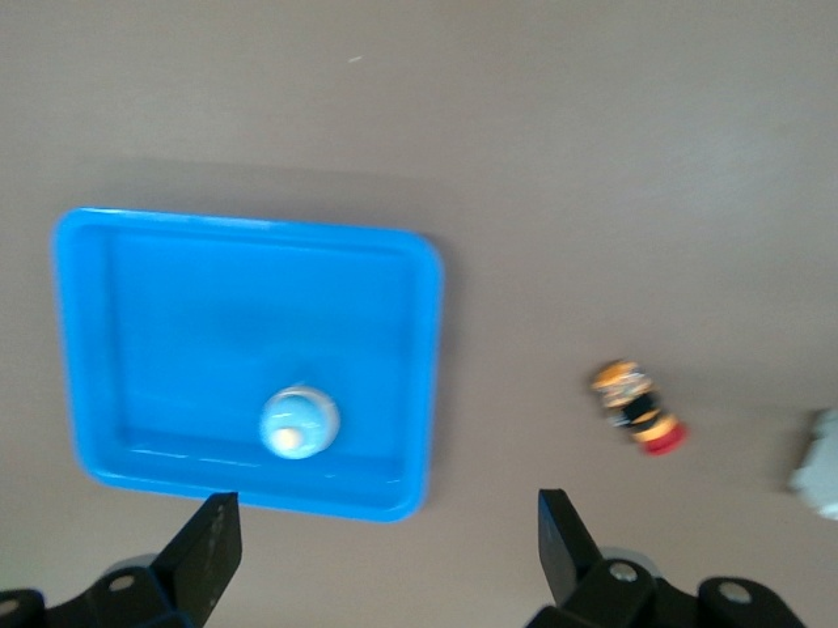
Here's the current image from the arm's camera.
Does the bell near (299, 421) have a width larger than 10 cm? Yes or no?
No

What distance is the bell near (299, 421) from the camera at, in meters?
0.435

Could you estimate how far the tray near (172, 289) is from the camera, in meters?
0.456

